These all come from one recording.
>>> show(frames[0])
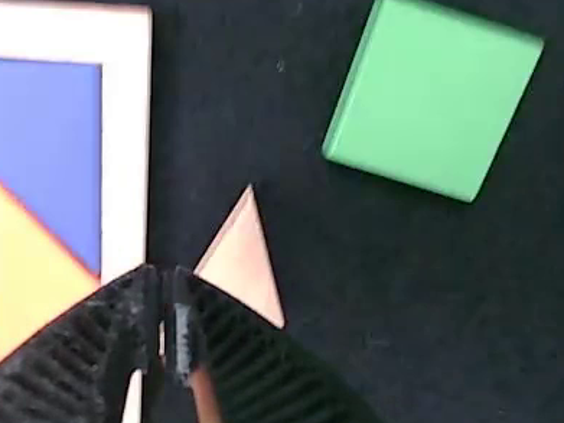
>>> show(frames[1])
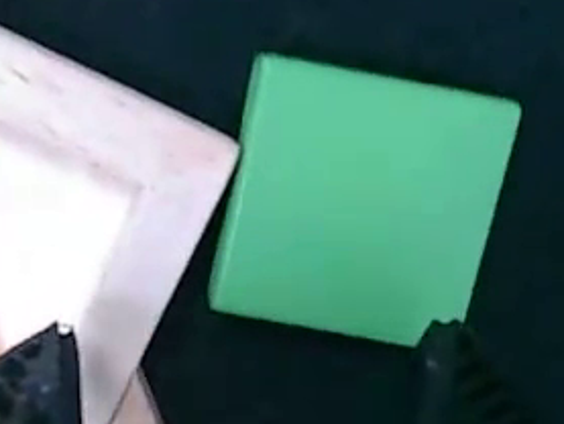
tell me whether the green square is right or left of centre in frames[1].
right
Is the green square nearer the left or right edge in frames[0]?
right
